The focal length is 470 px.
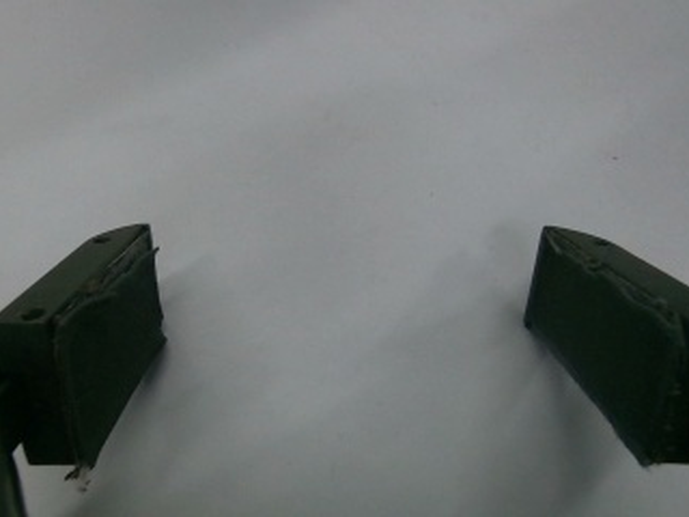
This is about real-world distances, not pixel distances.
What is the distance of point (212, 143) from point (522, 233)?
0.267 feet

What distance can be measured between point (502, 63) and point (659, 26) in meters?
0.057

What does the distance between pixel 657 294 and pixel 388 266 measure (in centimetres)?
5.5

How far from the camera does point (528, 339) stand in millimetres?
104

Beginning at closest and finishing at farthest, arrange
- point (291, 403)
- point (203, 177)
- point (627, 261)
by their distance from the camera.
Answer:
point (627, 261) < point (291, 403) < point (203, 177)

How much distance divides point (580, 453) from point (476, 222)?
54 millimetres

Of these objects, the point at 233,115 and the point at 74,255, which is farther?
the point at 233,115

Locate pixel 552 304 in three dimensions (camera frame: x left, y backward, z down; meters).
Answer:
(-0.036, -0.083, 0.008)

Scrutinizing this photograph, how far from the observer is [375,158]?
0.122m

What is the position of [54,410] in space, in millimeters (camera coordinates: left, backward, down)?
(38, -58, 20)

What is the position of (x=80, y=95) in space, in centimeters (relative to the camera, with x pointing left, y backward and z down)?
(7.3, -12.3, -4.5)

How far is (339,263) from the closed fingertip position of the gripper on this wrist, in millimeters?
8

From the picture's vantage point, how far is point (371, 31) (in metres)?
0.144

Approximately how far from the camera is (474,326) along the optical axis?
0.105m

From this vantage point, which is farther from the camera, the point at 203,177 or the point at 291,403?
the point at 203,177

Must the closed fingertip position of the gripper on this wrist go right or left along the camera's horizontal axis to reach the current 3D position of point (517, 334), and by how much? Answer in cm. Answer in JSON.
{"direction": "right", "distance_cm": 3.5}

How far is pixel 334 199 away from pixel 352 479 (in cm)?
6.3

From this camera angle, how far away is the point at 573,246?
0.257 feet

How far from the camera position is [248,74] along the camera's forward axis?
131 mm

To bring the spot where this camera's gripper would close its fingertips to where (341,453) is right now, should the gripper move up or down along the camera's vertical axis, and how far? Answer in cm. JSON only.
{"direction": "down", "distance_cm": 3.1}

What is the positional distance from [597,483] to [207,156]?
0.112 meters

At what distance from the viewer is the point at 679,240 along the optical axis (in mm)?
119

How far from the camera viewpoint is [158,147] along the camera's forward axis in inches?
4.64

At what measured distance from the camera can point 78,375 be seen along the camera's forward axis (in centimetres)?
6.1

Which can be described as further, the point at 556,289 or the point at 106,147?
the point at 106,147

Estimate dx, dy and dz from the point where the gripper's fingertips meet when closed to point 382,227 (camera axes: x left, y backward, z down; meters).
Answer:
(-0.006, 0.000, -0.014)

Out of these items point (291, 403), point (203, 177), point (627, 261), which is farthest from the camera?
point (203, 177)
